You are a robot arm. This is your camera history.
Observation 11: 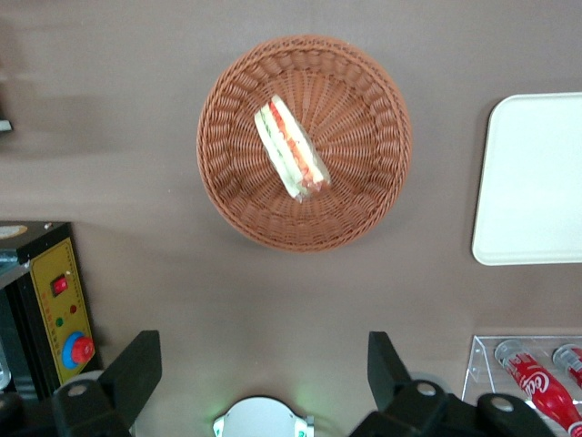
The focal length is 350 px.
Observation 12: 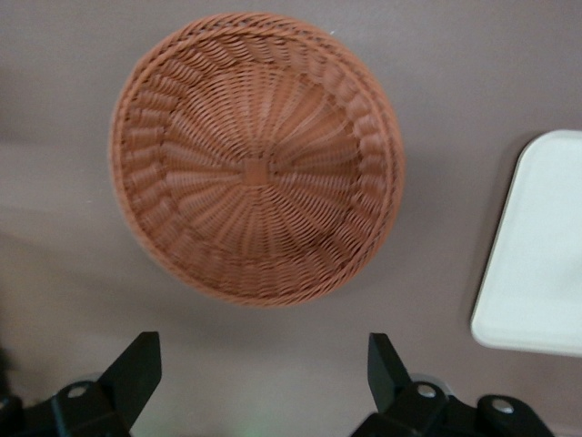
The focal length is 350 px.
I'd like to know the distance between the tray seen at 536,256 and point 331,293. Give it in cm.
24.5 cm
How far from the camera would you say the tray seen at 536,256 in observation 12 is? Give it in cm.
40.8 cm
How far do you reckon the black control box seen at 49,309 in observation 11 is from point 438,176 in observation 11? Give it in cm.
63.0 cm
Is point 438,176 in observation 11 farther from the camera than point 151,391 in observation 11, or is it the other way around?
point 438,176 in observation 11
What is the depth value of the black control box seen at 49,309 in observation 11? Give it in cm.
53.0 cm
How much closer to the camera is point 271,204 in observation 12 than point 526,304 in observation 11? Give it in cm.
21.4 cm
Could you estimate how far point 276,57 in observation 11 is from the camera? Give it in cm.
45.7 cm
